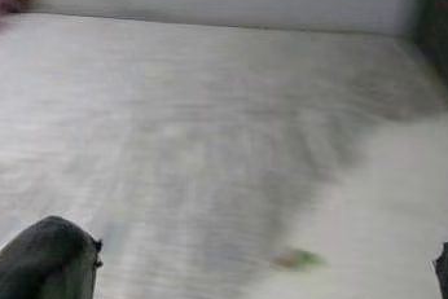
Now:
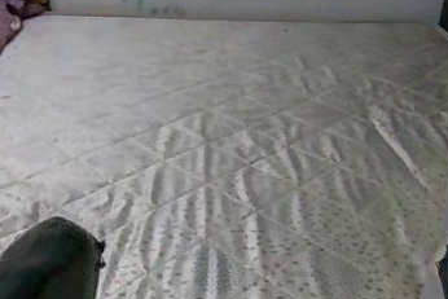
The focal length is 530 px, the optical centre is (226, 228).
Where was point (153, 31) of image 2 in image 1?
[125, 31]
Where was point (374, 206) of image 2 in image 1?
[275, 194]
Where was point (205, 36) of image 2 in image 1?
[172, 38]
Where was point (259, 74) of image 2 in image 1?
[212, 74]
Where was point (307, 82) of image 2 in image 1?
[254, 83]
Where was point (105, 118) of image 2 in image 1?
[56, 105]
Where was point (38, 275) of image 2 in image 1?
on the gripper
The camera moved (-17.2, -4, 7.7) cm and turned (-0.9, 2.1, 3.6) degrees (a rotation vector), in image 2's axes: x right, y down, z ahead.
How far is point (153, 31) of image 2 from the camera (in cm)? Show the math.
In image 1: (125, 31)
Lens distortion: small
Without the rotation = (125, 31) rotated by (0.9, -2.1, -3.6) degrees = (91, 27)
Parallax in x = 91 - 153 = -62 px
Pixels from centre = 91 - 226 = -135 px
Depth = (focal length * move right - pixels from centre * move ahead) / parallax = (530 * (-17.2) - (-135) * 7.7) / (-62) = (-9116 - (-1039.5)) / (-62) = -8076.5 / (-62) = 130.3 cm
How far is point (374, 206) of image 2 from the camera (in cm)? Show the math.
In image 1: (275, 194)
Lens distortion: small
Without the rotation = (275, 194) rotated by (0.9, -2.1, -3.6) degrees = (253, 183)
Parallax in x = 253 - 374 = -121 px
Pixels from centre = 253 - 226 = 27 px
Depth = (focal length * move right - pixels from centre * move ahead) / parallax = (530 * (-17.2) - 27 * 7.7) / (-121) = (-9116 - 207.9) / (-121) = -9323.9 / (-121) = 77.1 cm
